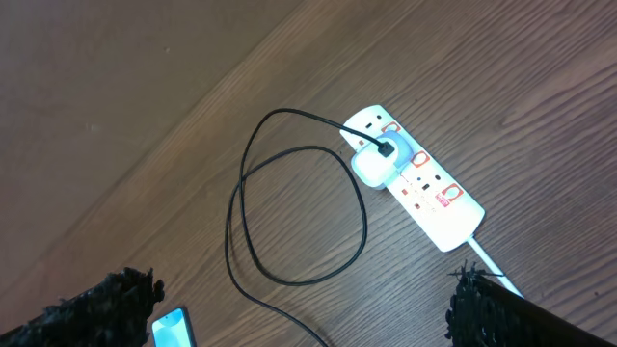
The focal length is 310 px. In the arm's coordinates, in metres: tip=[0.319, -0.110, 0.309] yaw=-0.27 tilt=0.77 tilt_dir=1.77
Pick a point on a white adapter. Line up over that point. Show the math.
White adapter: pixel (446, 212)
Spot straight below the gripper: (413, 259)
Gap right in the picture: about 0.044 m
Gap up in the picture: about 0.053 m
Picture right, in the arm's axes = (cos(yaw), sin(yaw)) = (cos(-0.27), sin(-0.27)) = (0.964, -0.267)
Picture up, in the arm's axes = (-sin(yaw), cos(yaw)) = (0.267, 0.964)
Move = gap right * picture right + gap up * picture up = 0.044 * (0.964, -0.267) + 0.053 * (0.267, 0.964) = (0.057, 0.039) m
Target = tip + move = (0.319, -0.110) + (0.057, 0.039) = (0.376, -0.071) m
Length of the move = sqrt(0.057^2 + 0.039^2) = 0.069 m
Lined up to begin with (within 0.02 m)? 0.069 >= 0.02, so no
